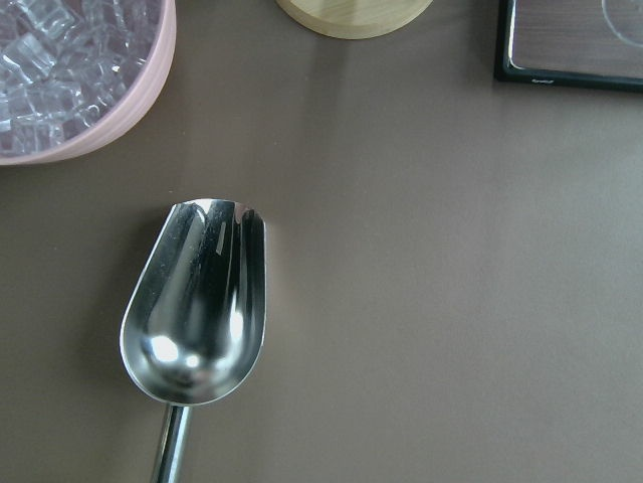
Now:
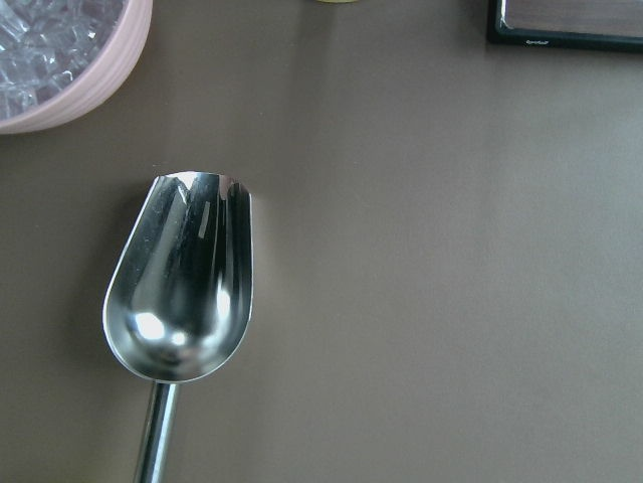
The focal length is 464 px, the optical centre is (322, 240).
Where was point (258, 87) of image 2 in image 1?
[273, 118]
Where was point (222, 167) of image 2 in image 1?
[237, 194]
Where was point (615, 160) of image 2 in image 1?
[616, 194]
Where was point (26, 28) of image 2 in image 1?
[53, 62]
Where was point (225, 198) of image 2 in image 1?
[240, 223]
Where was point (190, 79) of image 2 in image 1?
[208, 110]
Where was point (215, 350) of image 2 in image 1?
[228, 373]
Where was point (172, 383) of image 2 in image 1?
[186, 406]
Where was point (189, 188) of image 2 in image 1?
[205, 214]
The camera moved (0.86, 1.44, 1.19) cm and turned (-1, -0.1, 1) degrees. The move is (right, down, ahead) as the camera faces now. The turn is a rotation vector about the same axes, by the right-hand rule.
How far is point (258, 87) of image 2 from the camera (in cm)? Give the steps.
In image 1: (273, 118)
Lens distortion: small
Without the rotation = (273, 118) rotated by (1, 0.1, -1) degrees = (271, 110)
Shift in y = 110 - 87 = 23 px
Pixels from centre = 110 - 240 = -130 px
Depth = (focal length · move down - pixels from centre · move ahead) / shift = (464 · 1.44 - (-130) · 1.19) / 23 = (668.16 - (-154.7)) / 23 = 822.86 / 23 = 35.8 cm
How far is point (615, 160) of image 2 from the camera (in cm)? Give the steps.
In image 1: (616, 194)
Lens distortion: small
Without the rotation = (616, 194) rotated by (1, 0.1, -1) degrees = (617, 181)
Shift in y = 181 - 160 = 21 px
Pixels from centre = 181 - 240 = -59 px
Depth = (focal length · move down - pixels from centre · move ahead) / shift = (464 · 1.44 - (-59) · 1.19) / 21 = (668.16 - (-70.21)) / 21 = 738.37 / 21 = 35.2 cm
